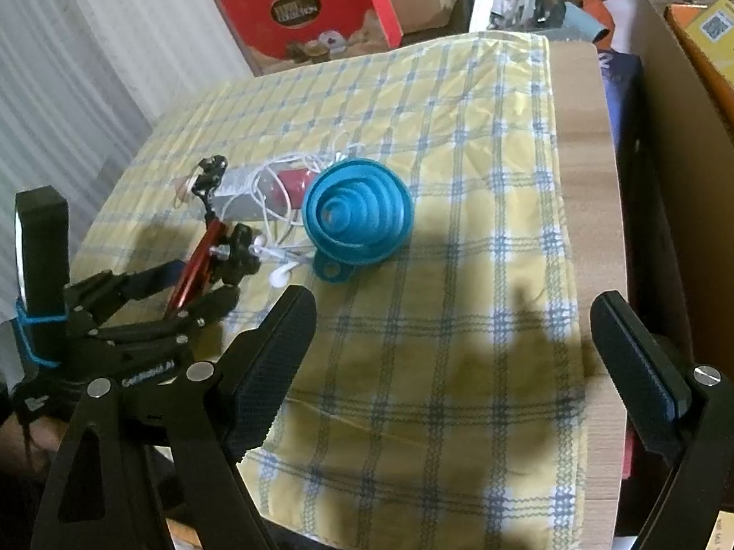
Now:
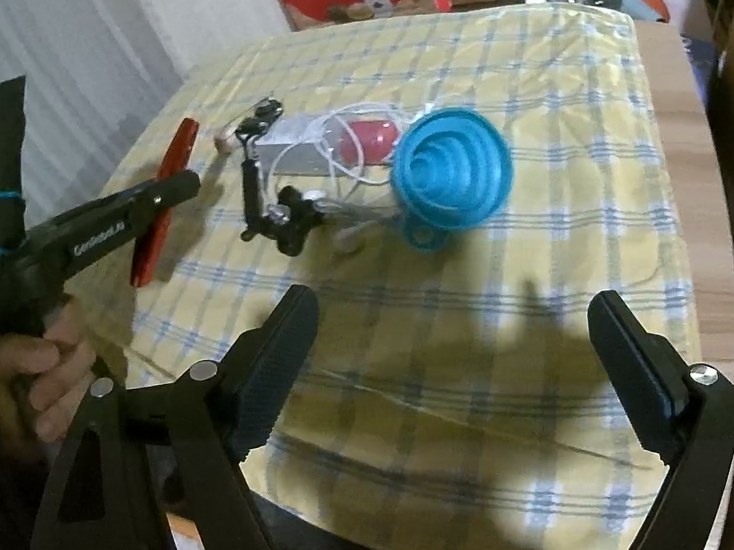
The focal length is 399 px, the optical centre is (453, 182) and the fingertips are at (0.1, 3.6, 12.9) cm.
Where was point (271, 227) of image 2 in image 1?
[218, 270]
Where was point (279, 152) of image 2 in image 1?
[225, 202]
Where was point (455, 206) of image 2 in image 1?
[360, 243]
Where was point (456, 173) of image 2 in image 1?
[365, 213]
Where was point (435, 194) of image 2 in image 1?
[343, 233]
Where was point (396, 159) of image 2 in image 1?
[305, 208]
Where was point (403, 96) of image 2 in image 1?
[331, 141]
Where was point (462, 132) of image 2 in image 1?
[366, 177]
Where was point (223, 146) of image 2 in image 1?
[184, 196]
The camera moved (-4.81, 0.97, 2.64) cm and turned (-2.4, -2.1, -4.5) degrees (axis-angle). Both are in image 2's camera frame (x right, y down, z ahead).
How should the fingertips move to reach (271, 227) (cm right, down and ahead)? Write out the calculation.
Same point in image 1: (218, 270)
Lens distortion: too large to triangulate
Estimated depth ≈ 22.2 cm
Right of the camera ≈ -11.0 cm
Down from the camera ≈ 2.8 cm
Offset = (right, down, depth) − fingertips = (-11.0, 2.8, 22.2) − (0.1, 3.6, 12.9) = (-11.1, -0.8, 9.3) cm
Between the fingers? no
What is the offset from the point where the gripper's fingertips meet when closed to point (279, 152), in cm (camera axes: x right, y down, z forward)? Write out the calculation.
Same point in image 1: (225, 202)
Lens distortion: too large to triangulate
Estimated depth ≈ 24.4 cm
Right of the camera ≈ -11.5 cm
Down from the camera ≈ -1.9 cm
Offset = (right, down, depth) − fingertips = (-11.5, -1.9, 24.4) − (0.1, 3.6, 12.9) = (-11.6, -5.5, 11.5) cm
Between the fingers? no
